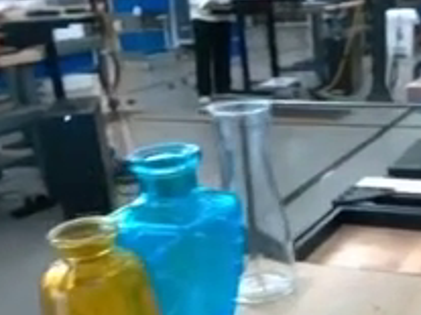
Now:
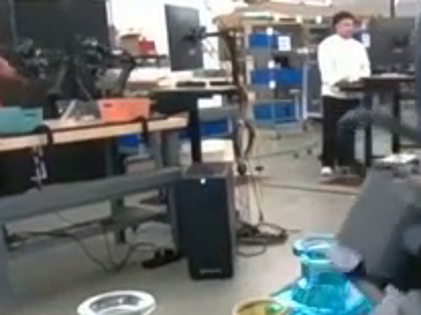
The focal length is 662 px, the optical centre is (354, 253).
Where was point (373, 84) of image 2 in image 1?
[244, 5]
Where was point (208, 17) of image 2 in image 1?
out of view
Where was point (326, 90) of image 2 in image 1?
[195, 13]
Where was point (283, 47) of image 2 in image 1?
out of view
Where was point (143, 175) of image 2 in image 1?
out of view
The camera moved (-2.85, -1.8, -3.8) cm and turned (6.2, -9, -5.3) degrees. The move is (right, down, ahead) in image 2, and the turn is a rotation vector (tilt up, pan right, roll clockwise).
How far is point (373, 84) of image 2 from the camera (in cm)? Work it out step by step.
Match in image 1: (244, 5)
Lens distortion: small
With the camera's turn undone = (244, 5) rotated by (-6.2, 9, 5.3) degrees = (370, 82)
Parallax in x = 370 − 373 = -3 px, too small to triangulate
Depth ≈ 531.5 cm
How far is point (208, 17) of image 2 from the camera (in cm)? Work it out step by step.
Match in image 1: out of view, so can't triangulate
Depth ≈ 517.9 cm
